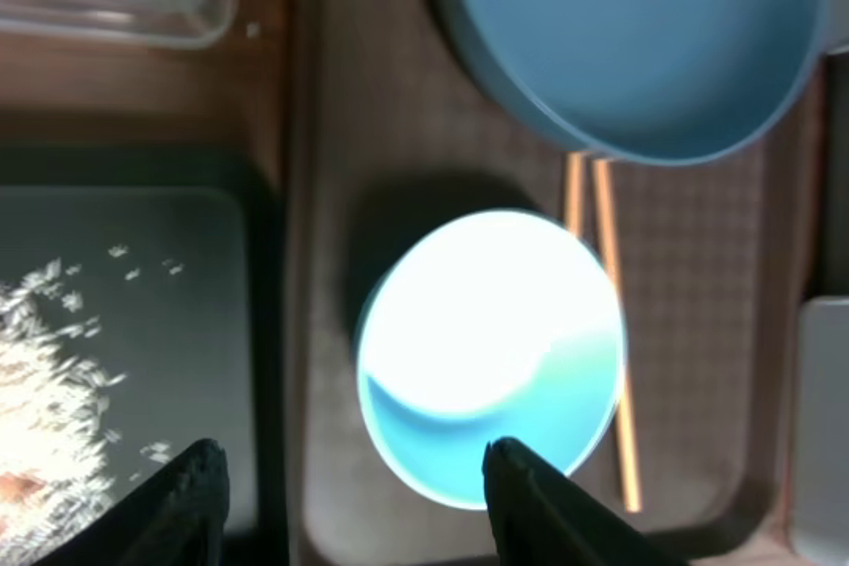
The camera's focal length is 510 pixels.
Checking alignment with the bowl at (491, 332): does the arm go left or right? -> right
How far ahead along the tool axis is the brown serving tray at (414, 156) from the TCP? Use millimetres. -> 171 mm
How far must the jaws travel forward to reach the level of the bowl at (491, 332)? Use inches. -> 5.8 in
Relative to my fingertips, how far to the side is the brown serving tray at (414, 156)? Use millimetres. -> 29 mm right
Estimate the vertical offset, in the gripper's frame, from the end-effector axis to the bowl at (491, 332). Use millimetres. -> 62 mm down
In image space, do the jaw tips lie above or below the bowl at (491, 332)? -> below
